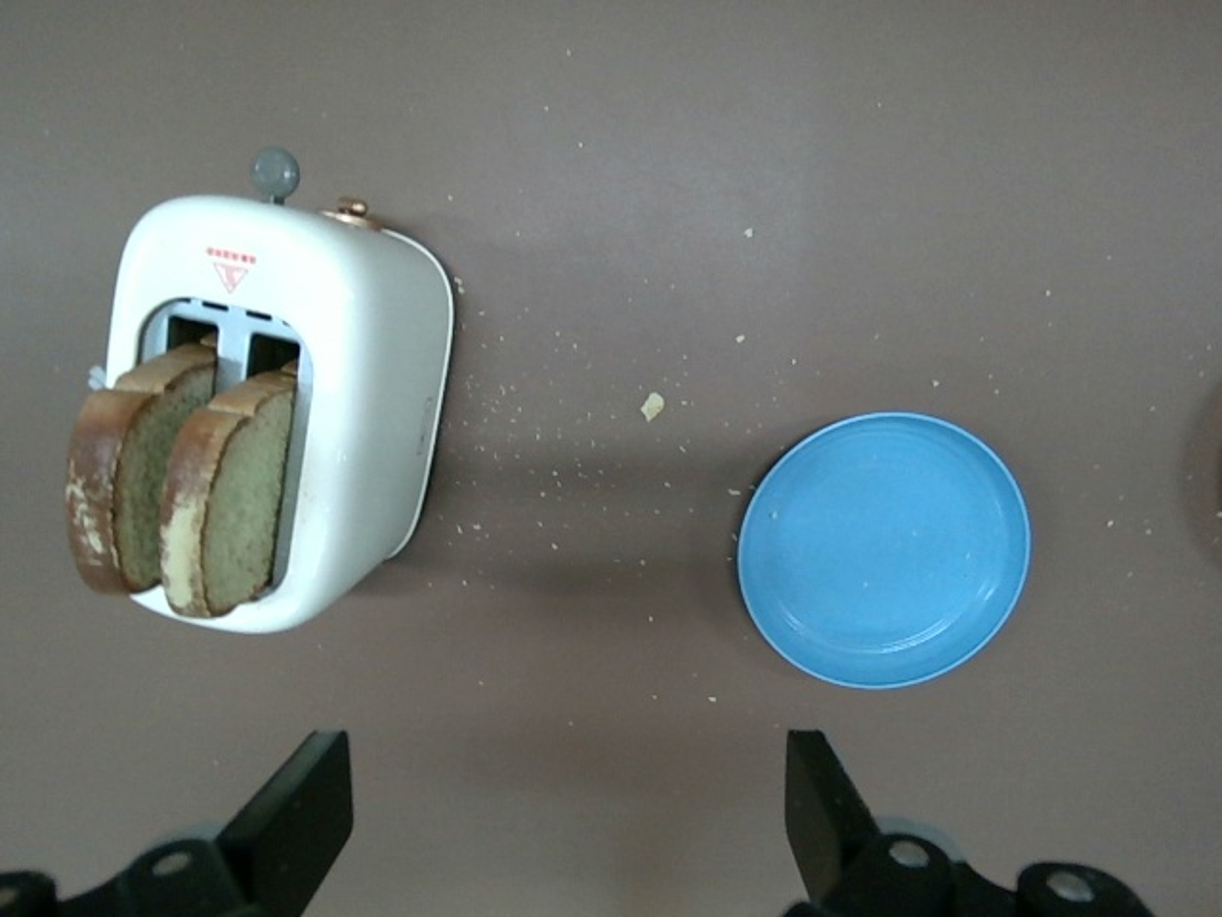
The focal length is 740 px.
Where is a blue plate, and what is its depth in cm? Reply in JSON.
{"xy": [884, 543], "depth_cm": 52.0}
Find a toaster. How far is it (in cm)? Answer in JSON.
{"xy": [329, 291], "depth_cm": 35.0}
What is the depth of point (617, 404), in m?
0.51
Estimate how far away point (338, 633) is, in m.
0.56
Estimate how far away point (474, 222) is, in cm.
49.3
